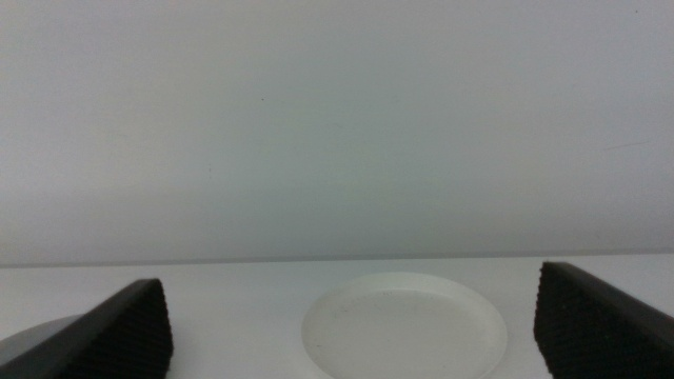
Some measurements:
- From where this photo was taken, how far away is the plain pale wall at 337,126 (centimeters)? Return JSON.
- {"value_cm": 61.4}
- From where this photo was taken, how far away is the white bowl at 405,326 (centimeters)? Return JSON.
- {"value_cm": 47.7}
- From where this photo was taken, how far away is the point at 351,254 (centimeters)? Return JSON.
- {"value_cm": 67.3}
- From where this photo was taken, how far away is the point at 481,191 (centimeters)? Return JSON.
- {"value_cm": 63.4}
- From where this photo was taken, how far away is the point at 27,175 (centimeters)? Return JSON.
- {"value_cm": 65.3}
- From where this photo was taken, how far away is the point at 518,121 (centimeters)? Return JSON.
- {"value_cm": 60.2}
